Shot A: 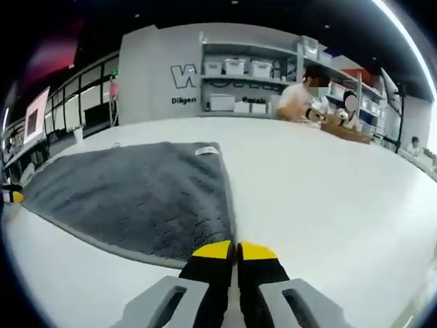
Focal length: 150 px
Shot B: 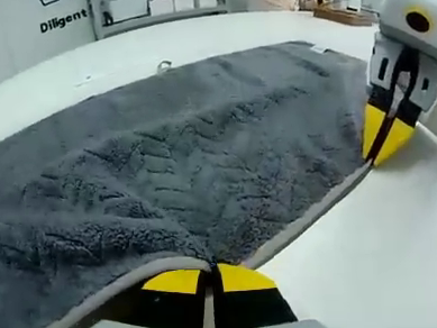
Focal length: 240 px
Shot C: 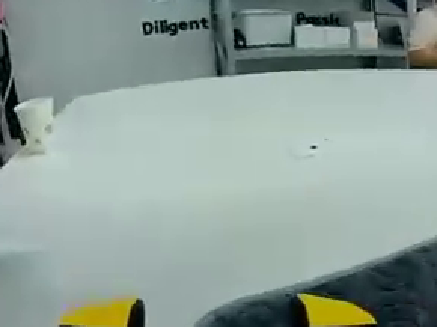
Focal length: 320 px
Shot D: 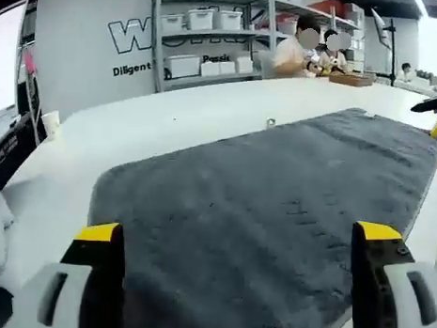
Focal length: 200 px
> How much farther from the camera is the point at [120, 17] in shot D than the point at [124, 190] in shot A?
1.674 m
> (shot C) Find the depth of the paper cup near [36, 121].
about 0.462 m
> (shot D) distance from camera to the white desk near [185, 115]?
about 0.555 m
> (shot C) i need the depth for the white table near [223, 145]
about 0.452 m
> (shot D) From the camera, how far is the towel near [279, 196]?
about 0.225 m
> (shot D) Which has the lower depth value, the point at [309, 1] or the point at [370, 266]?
the point at [370, 266]
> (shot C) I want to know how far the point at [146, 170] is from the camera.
about 0.394 m
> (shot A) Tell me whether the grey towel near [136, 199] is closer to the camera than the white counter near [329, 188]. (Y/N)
Y
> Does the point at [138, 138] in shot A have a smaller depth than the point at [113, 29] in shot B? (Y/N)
Y
